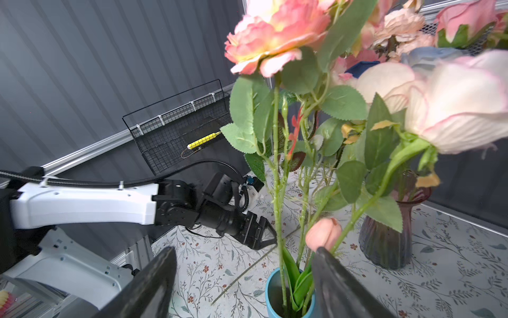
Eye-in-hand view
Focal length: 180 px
1. If the camera image were flipped horizontally, on which side of the pale rose @ (279, 25) would the vase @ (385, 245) appear, left or right?
left
2. Suppose a tracker confused the two and placed the pale rose @ (279, 25) at the vase's location. In the image, is its error toward the left or right?
right
3. If the pale rose @ (279, 25) were picked up and set down right beside the vase, would it have moved mostly toward the camera or away from the camera?
away from the camera
4. To touch the pale rose @ (279, 25), would the camera have to travel farther than the vase is from it?
no
